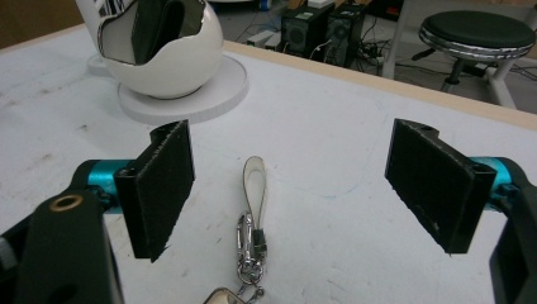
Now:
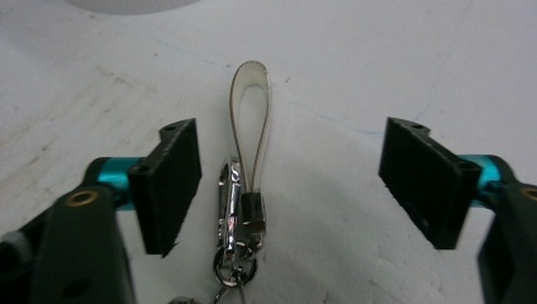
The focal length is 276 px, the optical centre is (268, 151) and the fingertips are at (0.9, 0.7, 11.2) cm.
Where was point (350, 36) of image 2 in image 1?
[314, 138]
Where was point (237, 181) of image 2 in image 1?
[249, 224]
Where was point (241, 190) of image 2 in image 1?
[252, 228]
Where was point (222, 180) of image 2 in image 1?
[239, 225]
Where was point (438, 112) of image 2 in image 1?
[367, 183]
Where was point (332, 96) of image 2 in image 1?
[304, 176]
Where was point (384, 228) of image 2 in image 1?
[336, 251]
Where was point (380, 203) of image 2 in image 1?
[333, 237]
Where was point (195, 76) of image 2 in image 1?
[218, 165]
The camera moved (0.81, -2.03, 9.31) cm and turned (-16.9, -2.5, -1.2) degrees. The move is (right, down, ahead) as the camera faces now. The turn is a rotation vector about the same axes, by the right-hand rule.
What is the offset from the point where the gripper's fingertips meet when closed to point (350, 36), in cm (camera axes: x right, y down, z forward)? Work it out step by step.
Same point in image 1: (314, 138)
Lens distortion: small
With the camera's turn undone = (314, 138) rotated by (16.9, 2.5, 1.2) degrees = (331, 53)
Shift in x = 331 - 350 = -19 px
Pixels from centre = 331 - 268 = 63 px
Depth = (focal length * move right - pixels from centre * move ahead) / shift = (276 * 0.81 - 63 * 9.31) / (-19) = (223.56 - 586.53) / (-19) = -362.97 / (-19) = 19.1 cm
Right of the camera = (x - centre x) * depth / focal length = (350 - 268) * 19.1 / 276 = 5.7 cm
Down from the camera = (y - centre y) * depth / focal length = (36 - 151) * 19.1 / 276 = -8.0 cm
Offset = (right, down, depth) - fingertips = (5.7, -8.0, 19.1) - (0.9, 0.7, 11.2) = (4.8, -8.7, 7.9) cm
Between the fingers? no
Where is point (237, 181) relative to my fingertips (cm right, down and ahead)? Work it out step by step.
Same point in image 1: (249, 224)
Lens distortion: small
With the camera's turn undone = (249, 224) rotated by (16.9, 2.5, 1.2) degrees = (261, 141)
Shift in y = 141 - 181 = -40 px
Pixels from centre = 141 - 151 = -10 px
Depth = (focal length * move down - pixels from centre * move ahead) / shift = (276 * (-2.03) - (-10) * 9.31) / (-40) = (-560.28 - (-93.1)) / (-40) = -467.18 / (-40) = 11.7 cm
Right of the camera = (x - centre x) * depth / focal length = (237 - 268) * 11.7 / 276 = -1.3 cm
Down from the camera = (y - centre y) * depth / focal length = (181 - 151) * 11.7 / 276 = 1.3 cm
Offset = (right, down, depth) - fingertips = (-1.3, 1.3, 11.7) - (0.9, 0.7, 11.2) = (-2.2, 0.6, 0.5) cm
Between the fingers? maybe
